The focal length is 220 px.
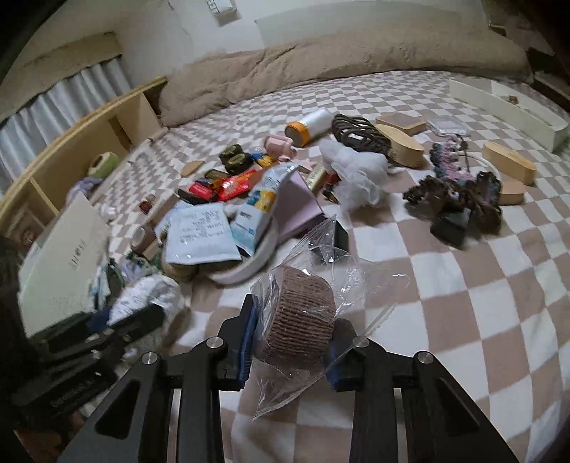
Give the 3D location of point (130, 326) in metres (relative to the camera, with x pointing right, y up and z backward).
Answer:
(-0.103, -0.053, -0.111)

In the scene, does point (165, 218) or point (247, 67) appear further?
point (247, 67)

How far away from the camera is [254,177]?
0.914ft

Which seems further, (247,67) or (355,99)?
(247,67)

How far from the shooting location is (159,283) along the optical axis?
148 millimetres

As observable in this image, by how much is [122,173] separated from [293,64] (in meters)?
0.806

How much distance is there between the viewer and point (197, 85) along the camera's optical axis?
2.405 ft

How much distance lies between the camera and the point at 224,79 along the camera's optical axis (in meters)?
0.725

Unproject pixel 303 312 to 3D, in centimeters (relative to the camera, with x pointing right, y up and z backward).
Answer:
(0.6, -2.4, -7.7)

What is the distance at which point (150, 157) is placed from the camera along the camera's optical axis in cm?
63.6

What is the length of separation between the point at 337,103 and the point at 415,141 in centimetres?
30.3

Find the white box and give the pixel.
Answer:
[64,256]

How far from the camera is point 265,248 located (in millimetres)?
182

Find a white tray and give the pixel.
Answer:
(506, 107)

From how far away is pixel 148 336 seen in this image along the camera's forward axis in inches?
4.91

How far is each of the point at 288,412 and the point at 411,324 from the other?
9.3 centimetres

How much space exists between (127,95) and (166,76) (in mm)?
351

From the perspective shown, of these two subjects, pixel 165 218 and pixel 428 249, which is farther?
pixel 165 218

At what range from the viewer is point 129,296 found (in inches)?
5.29
